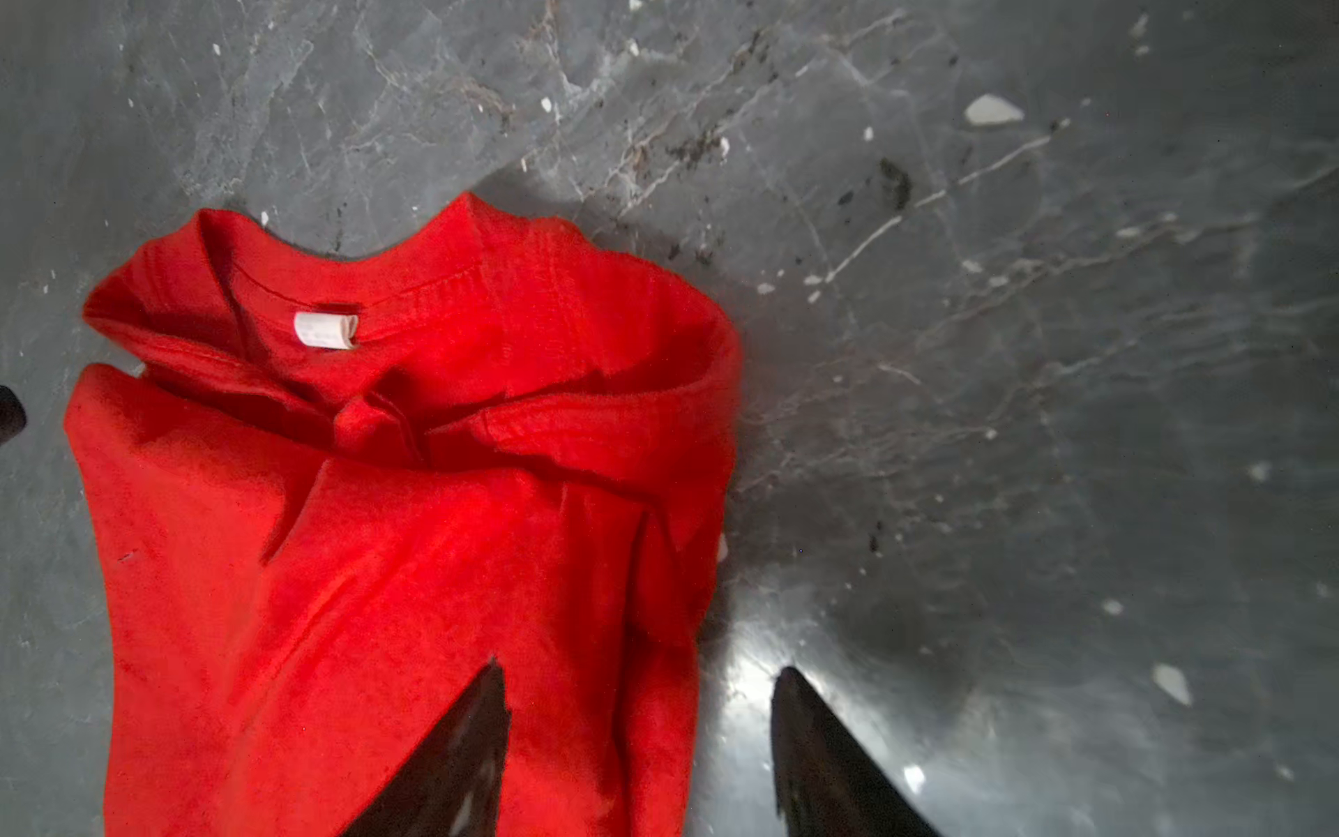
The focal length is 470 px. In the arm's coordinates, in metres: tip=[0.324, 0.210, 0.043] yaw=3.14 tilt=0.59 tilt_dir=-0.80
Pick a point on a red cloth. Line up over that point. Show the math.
Red cloth: pixel (439, 498)
Spot straight below the gripper: (684, 622)
Error right in the picture ≈ -0.060 m
Error up in the picture ≈ 0.029 m
Picture right, in the arm's axes = (cos(yaw), sin(yaw)) = (cos(3.14), sin(3.14)) = (-1.000, 0.002)
Picture up, in the arm's axes = (-sin(yaw), cos(yaw)) = (-0.002, -1.000)
Move = error right * picture right + error up * picture up = -0.060 * (-1.000, 0.002) + 0.029 * (-0.002, -1.000) = (0.060, -0.029) m
Goal = tip + move = (0.324, 0.210) + (0.060, -0.029) = (0.384, 0.181) m
Distance to move = sqrt(0.060^2 + (-0.029)^2) = 0.067 m
Lined up already (within 0.02 m)? 0.067 >= 0.02, so no
